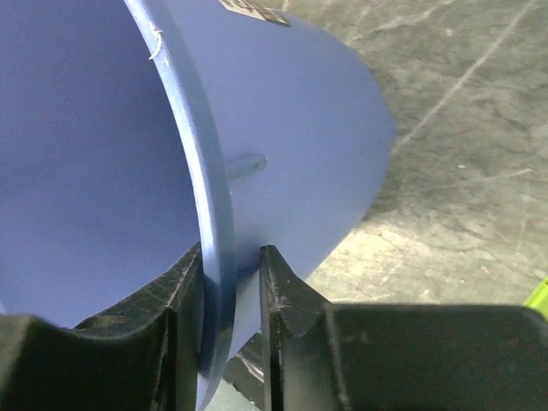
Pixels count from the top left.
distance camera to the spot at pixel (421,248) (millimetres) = 354
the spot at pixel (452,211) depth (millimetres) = 335
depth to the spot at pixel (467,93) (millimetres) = 314
